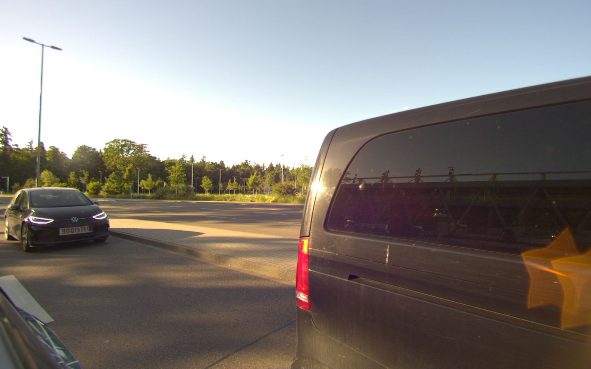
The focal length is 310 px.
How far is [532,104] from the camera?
1079mm

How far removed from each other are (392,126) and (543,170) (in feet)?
1.86

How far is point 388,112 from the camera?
1463mm

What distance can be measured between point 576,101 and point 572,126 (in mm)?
87

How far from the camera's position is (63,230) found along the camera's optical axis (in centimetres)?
762

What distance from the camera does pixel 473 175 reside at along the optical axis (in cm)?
120

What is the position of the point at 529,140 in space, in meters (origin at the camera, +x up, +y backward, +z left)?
(0.14, -1.05, -0.81)

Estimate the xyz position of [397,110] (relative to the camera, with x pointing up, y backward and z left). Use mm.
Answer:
(338, -1457, -505)

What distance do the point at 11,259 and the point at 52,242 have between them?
0.82 m

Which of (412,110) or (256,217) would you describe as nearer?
(412,110)

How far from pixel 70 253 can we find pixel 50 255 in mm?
366

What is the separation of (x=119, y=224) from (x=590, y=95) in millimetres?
13673

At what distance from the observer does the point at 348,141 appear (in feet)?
5.18

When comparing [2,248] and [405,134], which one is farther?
[2,248]

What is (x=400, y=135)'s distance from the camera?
1.36m

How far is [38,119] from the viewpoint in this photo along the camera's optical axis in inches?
903

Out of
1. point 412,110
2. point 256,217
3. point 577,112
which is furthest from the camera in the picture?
point 256,217

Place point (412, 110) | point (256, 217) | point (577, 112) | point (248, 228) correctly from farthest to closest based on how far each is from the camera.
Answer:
point (256, 217), point (248, 228), point (412, 110), point (577, 112)

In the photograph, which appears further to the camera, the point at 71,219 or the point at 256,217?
the point at 256,217

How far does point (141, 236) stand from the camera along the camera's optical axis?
29.0 ft

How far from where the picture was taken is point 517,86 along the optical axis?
1.15 metres

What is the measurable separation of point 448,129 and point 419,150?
0.47 ft

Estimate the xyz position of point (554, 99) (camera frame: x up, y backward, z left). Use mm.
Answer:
(281, -1059, -911)
